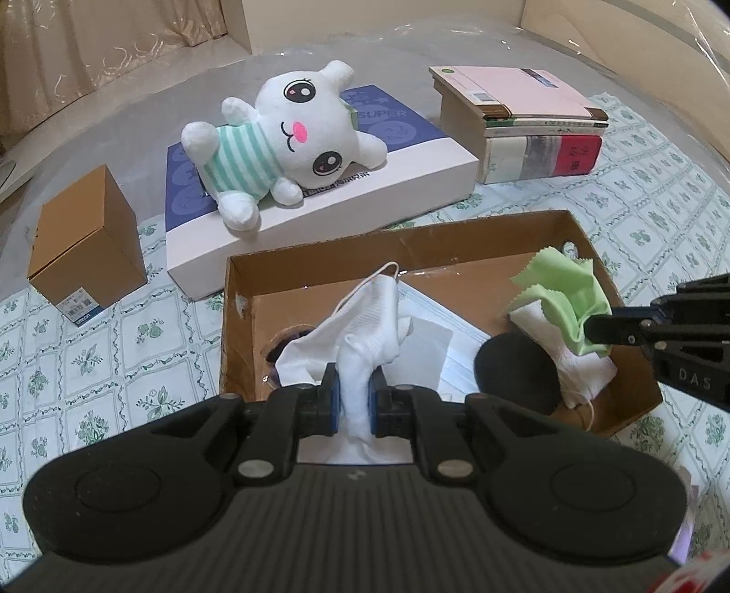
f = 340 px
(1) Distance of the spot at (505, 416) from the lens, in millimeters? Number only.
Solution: 83
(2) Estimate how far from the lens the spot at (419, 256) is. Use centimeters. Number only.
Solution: 32.0
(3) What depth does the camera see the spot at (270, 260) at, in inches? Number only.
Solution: 11.5
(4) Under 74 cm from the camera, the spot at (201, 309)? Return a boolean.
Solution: True
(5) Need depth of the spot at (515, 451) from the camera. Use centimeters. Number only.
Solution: 6.1
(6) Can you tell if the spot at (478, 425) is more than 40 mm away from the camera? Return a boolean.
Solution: True
